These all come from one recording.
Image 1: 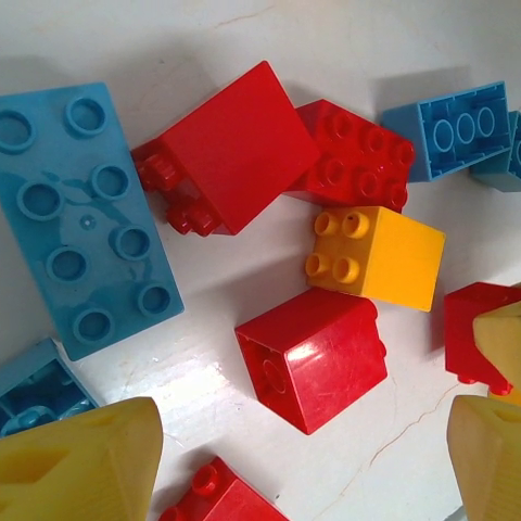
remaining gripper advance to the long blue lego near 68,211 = 1.0 in
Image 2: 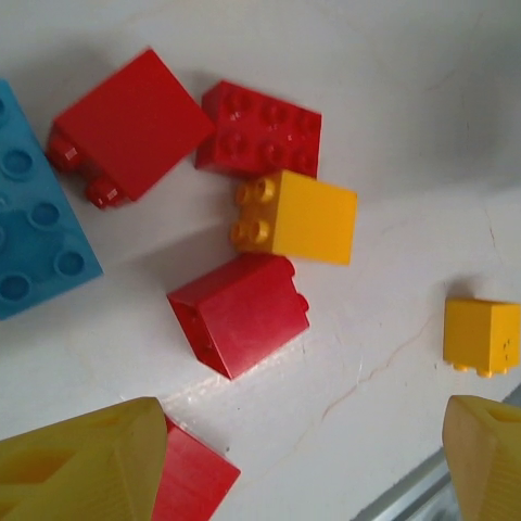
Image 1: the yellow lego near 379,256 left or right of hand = right
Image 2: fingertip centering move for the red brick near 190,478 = left 1.6 in, down 2.8 in
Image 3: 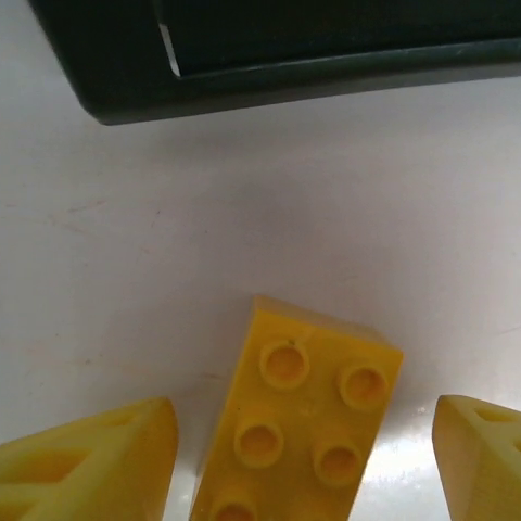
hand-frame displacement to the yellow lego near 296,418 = left 0.1 in, up 0.3 in, back 0.3 in
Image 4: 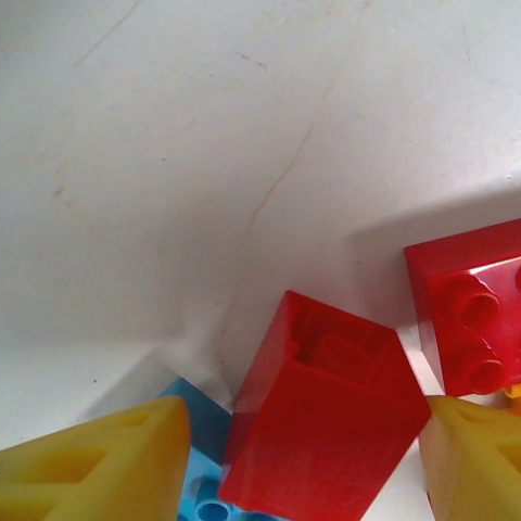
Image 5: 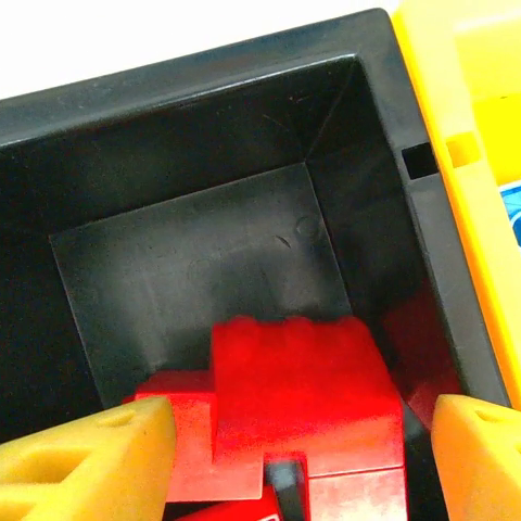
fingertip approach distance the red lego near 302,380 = 1.4 in
